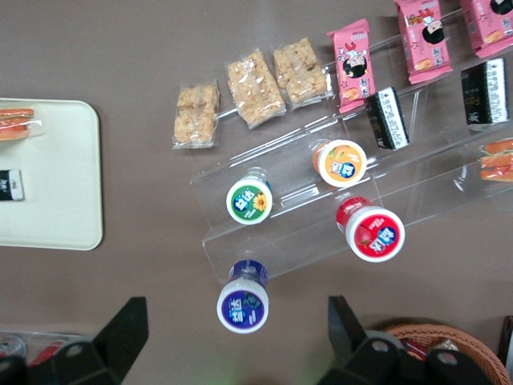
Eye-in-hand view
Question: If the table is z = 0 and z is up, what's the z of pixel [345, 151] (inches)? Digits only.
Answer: 6.6

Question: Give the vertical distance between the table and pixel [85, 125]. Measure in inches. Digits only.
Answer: 0.0

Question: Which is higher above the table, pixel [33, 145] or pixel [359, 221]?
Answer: pixel [359, 221]

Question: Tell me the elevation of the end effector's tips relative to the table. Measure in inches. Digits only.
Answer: 15.2

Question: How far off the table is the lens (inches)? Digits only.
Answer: 20.9

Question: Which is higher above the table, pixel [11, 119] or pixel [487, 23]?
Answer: pixel [487, 23]

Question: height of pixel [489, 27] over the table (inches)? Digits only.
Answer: 2.5

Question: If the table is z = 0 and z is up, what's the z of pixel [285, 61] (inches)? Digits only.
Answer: 1.3

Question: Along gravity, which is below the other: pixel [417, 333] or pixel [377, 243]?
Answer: pixel [417, 333]

